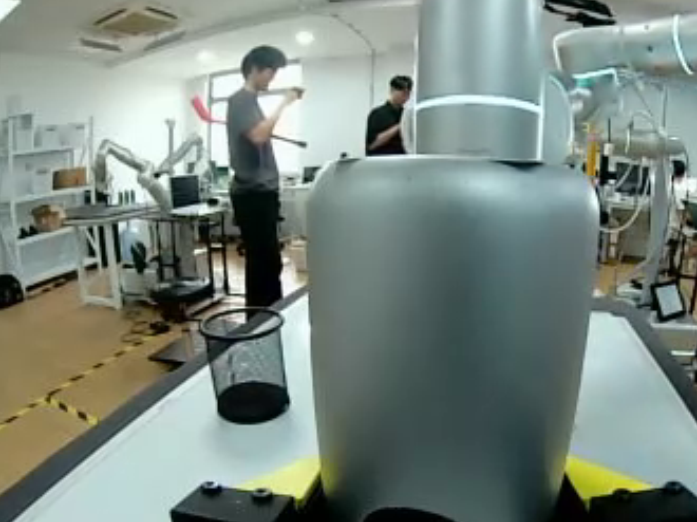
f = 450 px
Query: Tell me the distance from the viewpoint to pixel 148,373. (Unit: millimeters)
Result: It's about 2268 millimeters away.
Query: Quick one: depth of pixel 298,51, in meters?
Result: Approximately 5.326 meters.
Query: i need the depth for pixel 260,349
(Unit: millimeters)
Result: It's roughly 423 millimeters from the lens.
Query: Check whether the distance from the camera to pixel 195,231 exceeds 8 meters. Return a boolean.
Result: false
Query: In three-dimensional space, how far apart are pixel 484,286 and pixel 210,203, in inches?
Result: Close to 132.2 inches.
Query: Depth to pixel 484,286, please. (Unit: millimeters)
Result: Depth: 68 millimeters.
